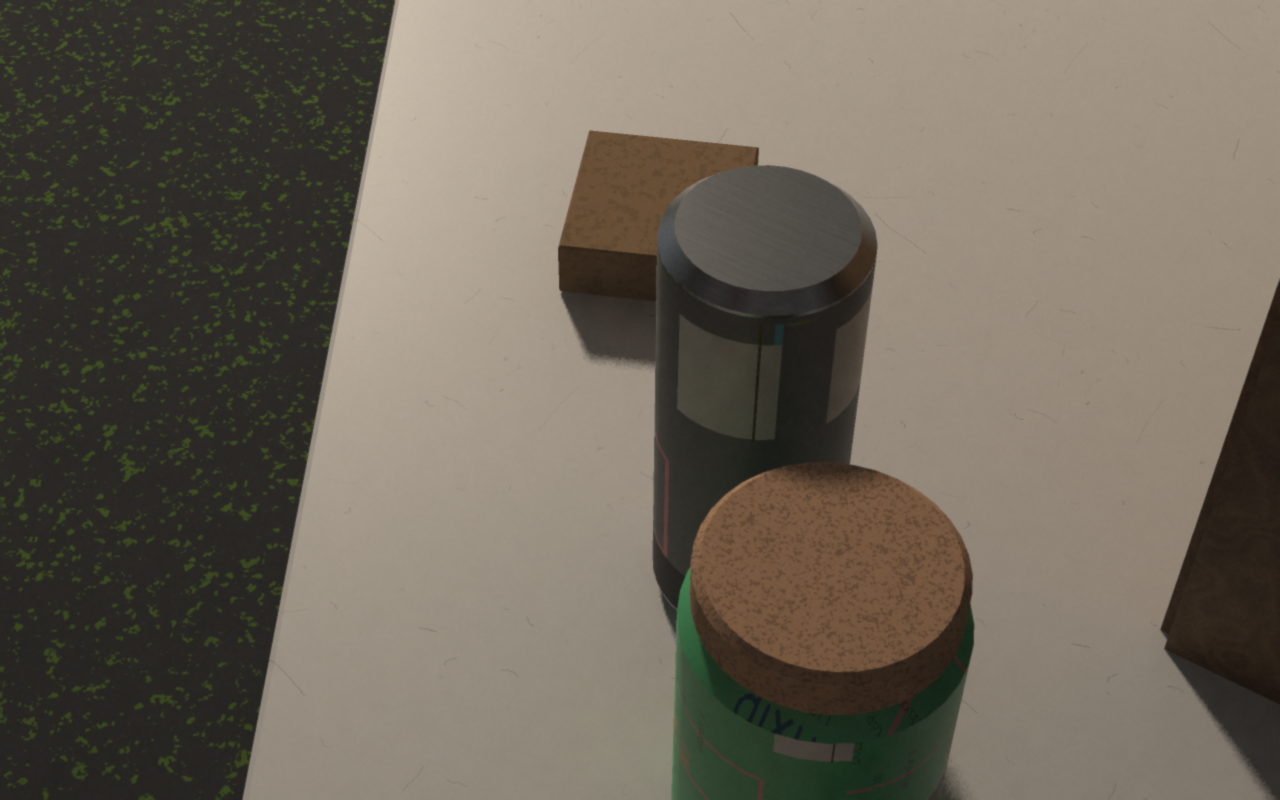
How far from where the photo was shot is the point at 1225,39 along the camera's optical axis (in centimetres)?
73.6

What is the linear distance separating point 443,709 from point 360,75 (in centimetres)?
142.8

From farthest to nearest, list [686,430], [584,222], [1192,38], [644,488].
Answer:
[1192,38] > [584,222] > [644,488] > [686,430]

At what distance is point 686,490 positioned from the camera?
1.657ft

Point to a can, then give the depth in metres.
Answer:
(752,341), 0.455 metres

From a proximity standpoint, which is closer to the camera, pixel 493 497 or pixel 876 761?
pixel 876 761

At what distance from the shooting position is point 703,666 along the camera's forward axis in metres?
0.42

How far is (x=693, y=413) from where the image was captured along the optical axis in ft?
1.58

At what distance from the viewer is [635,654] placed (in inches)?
21.29

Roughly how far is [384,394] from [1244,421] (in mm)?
266

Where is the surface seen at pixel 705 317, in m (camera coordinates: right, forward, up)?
(0.015, 0.455, 0.019)

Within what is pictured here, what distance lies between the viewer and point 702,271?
0.45 meters

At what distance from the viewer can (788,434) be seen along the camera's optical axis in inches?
18.87

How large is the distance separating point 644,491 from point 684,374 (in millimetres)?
112

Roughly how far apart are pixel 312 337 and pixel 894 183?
1028 millimetres

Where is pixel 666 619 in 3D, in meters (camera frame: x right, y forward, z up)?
(0.008, 0.549, -0.062)

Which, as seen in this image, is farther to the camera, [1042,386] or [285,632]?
[1042,386]

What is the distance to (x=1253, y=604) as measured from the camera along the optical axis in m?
0.51
